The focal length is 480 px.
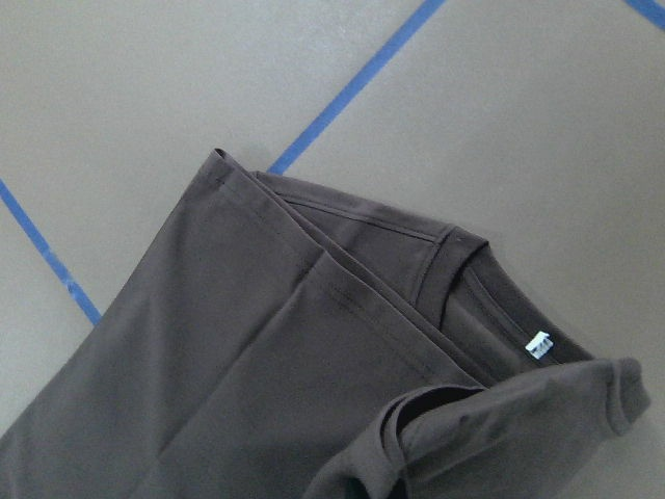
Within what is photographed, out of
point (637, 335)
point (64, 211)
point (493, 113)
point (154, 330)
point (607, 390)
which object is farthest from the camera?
point (64, 211)

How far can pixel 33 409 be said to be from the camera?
0.361 m

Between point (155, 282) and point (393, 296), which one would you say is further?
point (155, 282)

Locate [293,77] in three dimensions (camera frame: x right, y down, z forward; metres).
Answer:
(-0.027, -0.116, 0.326)

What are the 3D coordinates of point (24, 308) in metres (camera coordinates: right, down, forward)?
(-0.240, 0.047, 0.372)

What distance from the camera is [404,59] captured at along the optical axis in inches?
12.12

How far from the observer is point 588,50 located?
0.917ft

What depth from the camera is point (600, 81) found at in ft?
0.907

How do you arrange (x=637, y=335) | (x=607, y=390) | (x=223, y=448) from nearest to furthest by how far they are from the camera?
(x=607, y=390)
(x=637, y=335)
(x=223, y=448)

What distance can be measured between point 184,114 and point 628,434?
342mm

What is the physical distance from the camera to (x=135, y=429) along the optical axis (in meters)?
0.337

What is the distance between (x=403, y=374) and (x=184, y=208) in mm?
188

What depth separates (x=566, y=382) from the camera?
0.753ft

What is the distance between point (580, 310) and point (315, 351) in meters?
0.157

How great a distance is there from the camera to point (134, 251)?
0.349 m

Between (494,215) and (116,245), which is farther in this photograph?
(116,245)

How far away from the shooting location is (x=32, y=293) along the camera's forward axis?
14.60 inches

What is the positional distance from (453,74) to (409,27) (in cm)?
4.3

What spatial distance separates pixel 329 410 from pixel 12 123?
1.124 feet

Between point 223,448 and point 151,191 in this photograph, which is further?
point 151,191

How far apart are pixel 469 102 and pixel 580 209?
0.091 m

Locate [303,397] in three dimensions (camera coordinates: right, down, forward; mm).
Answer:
(-19, 94, 303)

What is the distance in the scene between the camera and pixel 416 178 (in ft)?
0.983
